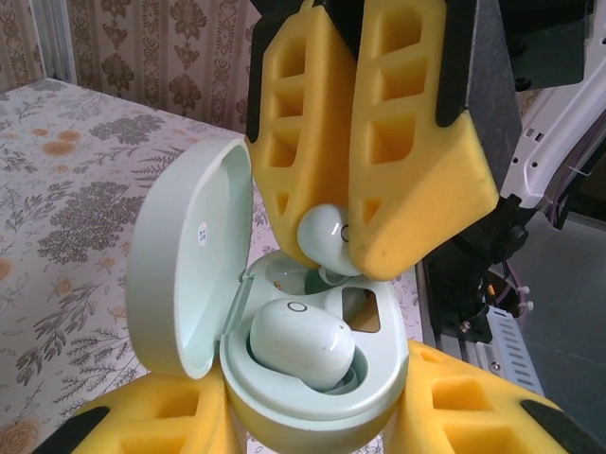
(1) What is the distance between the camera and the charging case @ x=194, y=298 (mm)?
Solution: 74mm
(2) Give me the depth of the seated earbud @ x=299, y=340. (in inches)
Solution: 3in
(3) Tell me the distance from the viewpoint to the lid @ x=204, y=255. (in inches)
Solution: 3in
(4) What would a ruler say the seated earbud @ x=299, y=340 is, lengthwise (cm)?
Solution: 2cm
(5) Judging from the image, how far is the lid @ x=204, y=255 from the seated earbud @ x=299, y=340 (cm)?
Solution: 3cm
